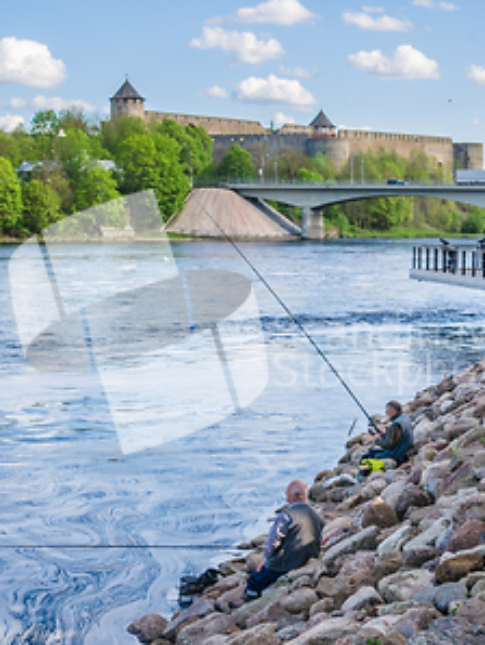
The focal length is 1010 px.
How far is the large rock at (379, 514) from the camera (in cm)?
808.6
